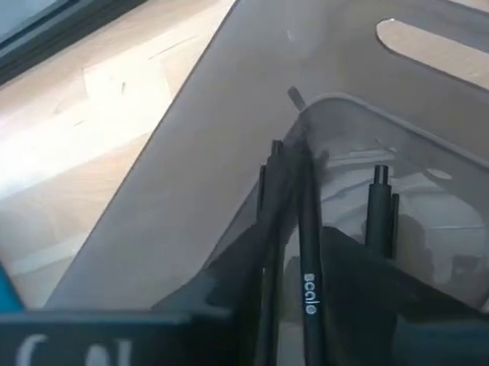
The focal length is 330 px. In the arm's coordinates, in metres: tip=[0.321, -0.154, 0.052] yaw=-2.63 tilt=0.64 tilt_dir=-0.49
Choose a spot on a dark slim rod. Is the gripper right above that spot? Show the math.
Dark slim rod: at (309, 196)
Going straight down, the gripper lands at: (332, 237)
Gap right in the picture ≈ -0.008 m
Gap up in the picture ≈ 0.020 m
Picture right, in the arm's axes = (cos(yaw), sin(yaw)) = (cos(-2.63), sin(-2.63)) = (-0.872, -0.490)
Picture up, in the arm's axes = (-sin(yaw), cos(yaw)) = (0.490, -0.872)
Move = gap right × picture right + gap up × picture up = -0.008 × (-0.872, -0.490) + 0.020 × (0.490, -0.872) = (0.017, -0.014) m
New position = tip + move = (0.321, -0.154) + (0.017, -0.014) = (0.338, -0.168) m
Length of the move = √(0.017² + (-0.014)²) = 0.022 m
Lined up (within 0.02 m)? 0.022 ≥ 0.02, so no
